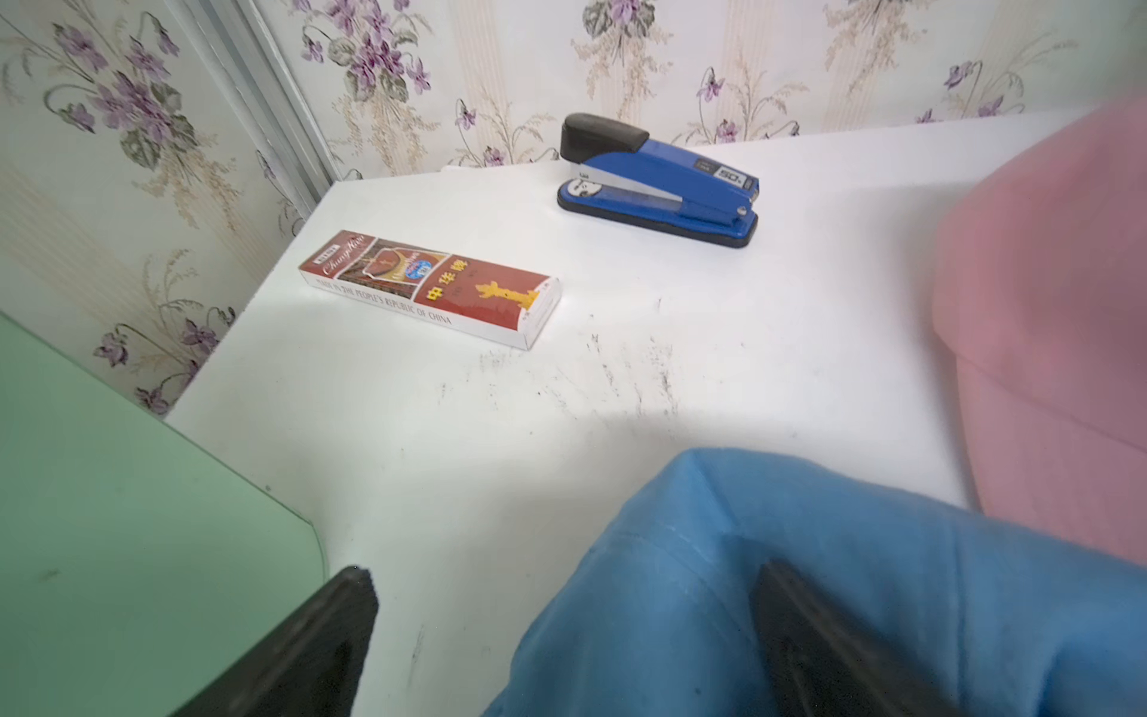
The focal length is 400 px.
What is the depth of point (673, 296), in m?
0.257
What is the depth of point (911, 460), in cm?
17.7
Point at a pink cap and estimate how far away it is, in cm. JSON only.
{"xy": [1041, 267], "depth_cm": 16.4}
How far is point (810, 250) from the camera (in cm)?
27.0
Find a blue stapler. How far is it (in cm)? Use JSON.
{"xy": [643, 183], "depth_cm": 29.0}
